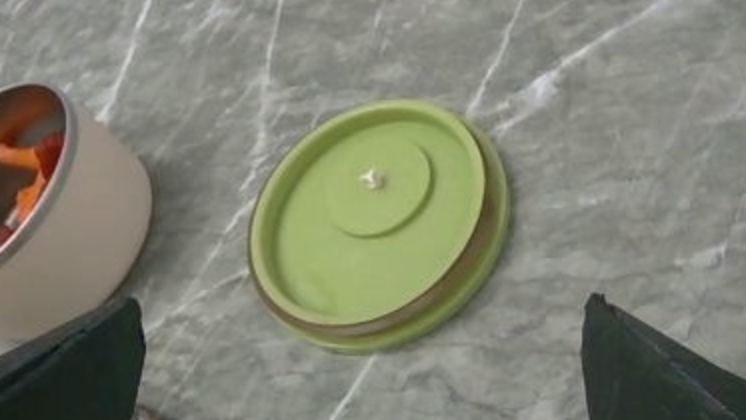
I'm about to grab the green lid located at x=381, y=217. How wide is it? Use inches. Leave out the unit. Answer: 4.2
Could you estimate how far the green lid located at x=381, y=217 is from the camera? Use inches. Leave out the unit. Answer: 12.5
